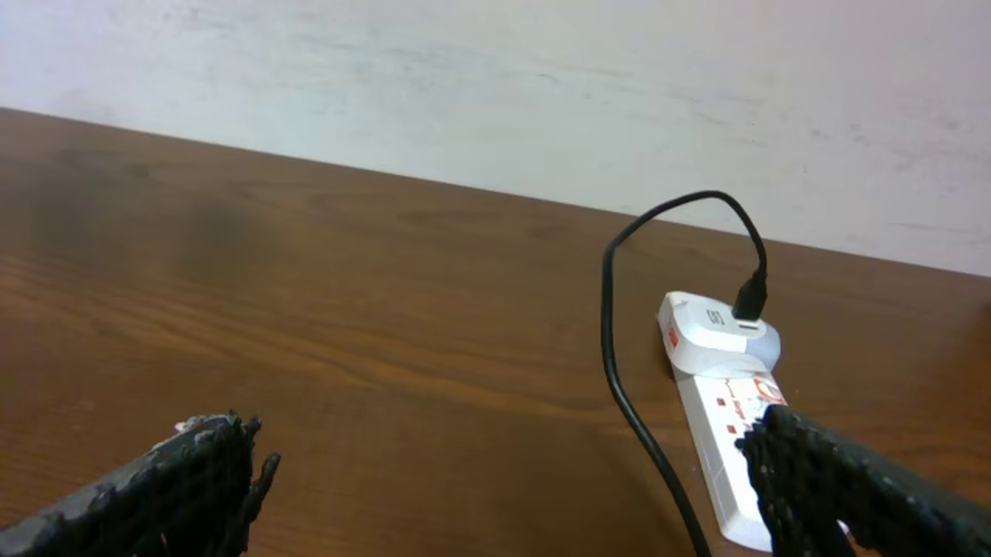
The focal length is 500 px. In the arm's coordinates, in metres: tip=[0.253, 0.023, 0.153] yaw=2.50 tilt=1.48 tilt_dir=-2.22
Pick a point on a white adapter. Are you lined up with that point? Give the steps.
White adapter: at (723, 350)
Going straight down, the gripper lands: below the image
Offset right in the image: about 0.166 m
Offset up in the image: about 0.196 m
Image right, in the arm's axes = (cos(yaw), sin(yaw)) = (cos(2.50), sin(2.50)) = (-0.801, 0.598)
Image up, in the arm's axes = (-sin(yaw), cos(yaw)) = (-0.598, -0.801)
Move = offset right * image right + offset up * image up = 0.166 * (-0.801, 0.598) + 0.196 * (-0.598, -0.801) = (-0.250, -0.058) m
Goal = tip + move = (0.253, 0.023) + (-0.250, -0.058) = (0.003, -0.035) m
Length of the move = sqrt((-0.250)^2 + (-0.058)^2) = 0.257 m
Lined up (within 0.02 m)? 0.257 >= 0.02, so no
